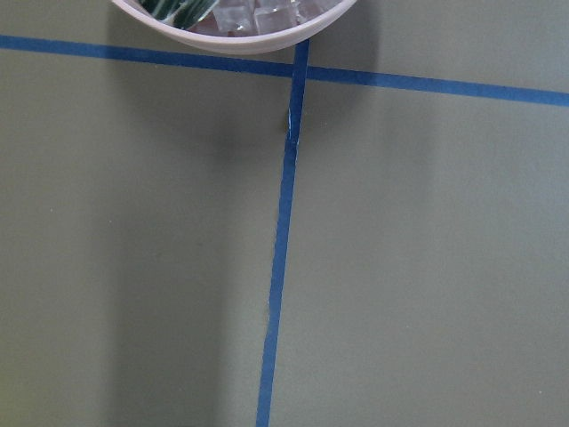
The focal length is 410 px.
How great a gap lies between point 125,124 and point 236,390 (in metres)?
0.22

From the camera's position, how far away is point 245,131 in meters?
0.31

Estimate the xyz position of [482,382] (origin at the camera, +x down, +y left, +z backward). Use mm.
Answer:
(133, -154, -320)

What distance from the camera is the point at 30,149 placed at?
1.032ft

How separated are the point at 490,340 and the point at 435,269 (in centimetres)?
7.0

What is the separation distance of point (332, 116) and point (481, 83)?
0.12 m

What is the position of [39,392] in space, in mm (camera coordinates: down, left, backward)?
(142, 194, -322)

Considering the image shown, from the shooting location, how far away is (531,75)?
1.023ft

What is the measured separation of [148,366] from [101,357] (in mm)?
37

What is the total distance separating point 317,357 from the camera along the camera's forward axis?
0.32 meters

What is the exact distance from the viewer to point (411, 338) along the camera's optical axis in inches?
12.58

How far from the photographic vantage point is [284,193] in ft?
1.03

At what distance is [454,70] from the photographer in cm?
31.2

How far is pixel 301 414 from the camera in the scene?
32.2 centimetres

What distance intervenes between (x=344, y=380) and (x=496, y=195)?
18.5 cm

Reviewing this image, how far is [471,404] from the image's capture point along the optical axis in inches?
12.64

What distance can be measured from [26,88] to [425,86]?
0.30 m

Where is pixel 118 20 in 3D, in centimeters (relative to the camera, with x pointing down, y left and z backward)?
(-14.5, 12.7, -31.1)
